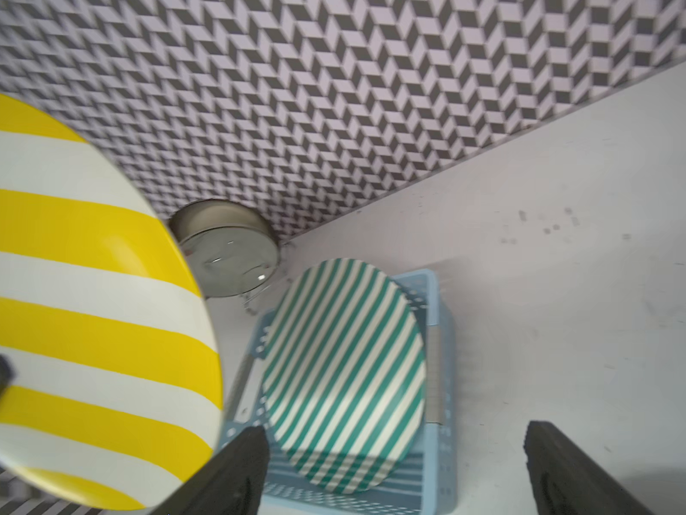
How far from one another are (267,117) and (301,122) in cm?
5.7

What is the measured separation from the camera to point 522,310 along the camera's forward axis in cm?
29.6

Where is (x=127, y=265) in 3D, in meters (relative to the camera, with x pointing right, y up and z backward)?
(-0.120, -0.004, -0.173)

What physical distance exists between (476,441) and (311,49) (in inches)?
19.74

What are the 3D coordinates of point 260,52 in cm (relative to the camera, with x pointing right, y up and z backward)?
(-11.7, 27.8, -43.7)

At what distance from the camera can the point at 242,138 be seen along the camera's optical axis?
0.54 meters

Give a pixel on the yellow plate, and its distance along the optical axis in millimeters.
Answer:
[70, 289], 176 millimeters

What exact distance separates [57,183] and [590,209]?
45.7 centimetres

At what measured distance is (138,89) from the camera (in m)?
0.50

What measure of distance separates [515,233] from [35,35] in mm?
715

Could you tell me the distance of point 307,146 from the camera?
0.54m

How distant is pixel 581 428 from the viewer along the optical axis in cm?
22.1

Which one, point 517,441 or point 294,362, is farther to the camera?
point 294,362

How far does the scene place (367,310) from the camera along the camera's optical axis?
33.5 cm

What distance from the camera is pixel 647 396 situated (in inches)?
8.16

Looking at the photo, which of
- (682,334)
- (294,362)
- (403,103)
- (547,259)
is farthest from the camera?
(403,103)

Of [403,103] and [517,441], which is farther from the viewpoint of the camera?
[403,103]

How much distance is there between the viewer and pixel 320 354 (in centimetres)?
36.0
